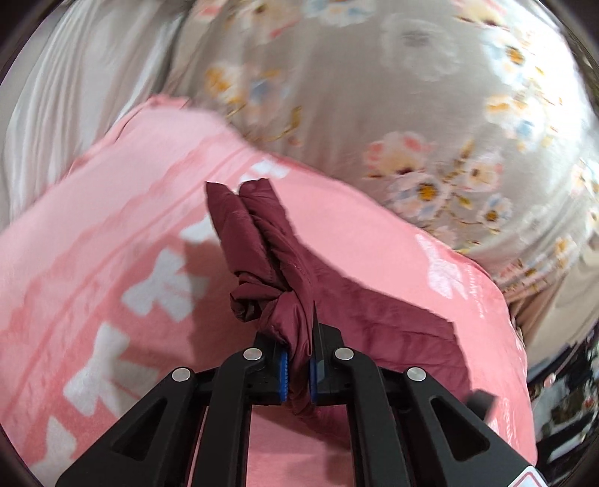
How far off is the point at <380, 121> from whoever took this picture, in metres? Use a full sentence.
The camera sees the point at <380, 121> at a depth of 0.521 m.
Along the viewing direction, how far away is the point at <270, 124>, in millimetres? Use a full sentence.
The point at <270, 124> sits 609 mm from the camera.
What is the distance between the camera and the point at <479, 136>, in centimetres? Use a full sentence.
From where the picture was taken, the point at <479, 136> is about 46.6 cm away.
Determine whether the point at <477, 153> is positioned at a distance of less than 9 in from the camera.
No.
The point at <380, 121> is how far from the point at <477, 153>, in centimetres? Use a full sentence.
distance from the point at <477, 153> to the point at <380, 121> is roughly 33.0 cm
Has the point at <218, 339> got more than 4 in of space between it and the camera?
Yes.
